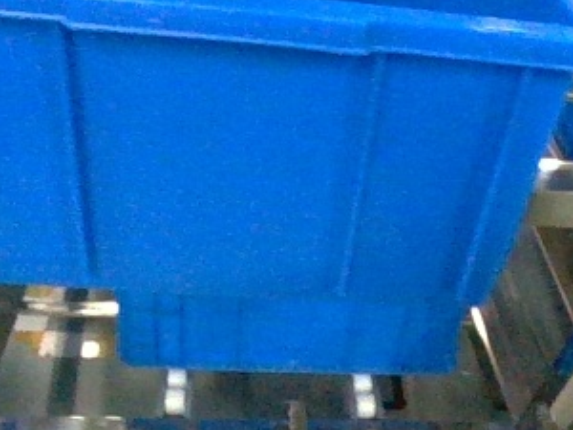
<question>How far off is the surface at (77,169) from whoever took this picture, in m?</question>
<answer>Approximately 0.374 m.</answer>
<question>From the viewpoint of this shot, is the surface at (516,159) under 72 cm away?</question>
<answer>Yes.</answer>
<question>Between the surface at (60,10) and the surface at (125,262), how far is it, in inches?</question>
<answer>Approximately 5.6 in.</answer>
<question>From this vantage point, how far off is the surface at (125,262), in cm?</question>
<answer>Approximately 41.7 cm.</answer>
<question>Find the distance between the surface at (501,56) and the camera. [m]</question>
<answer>Approximately 0.336 m.</answer>
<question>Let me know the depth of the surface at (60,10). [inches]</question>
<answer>Approximately 12.7 in.</answer>
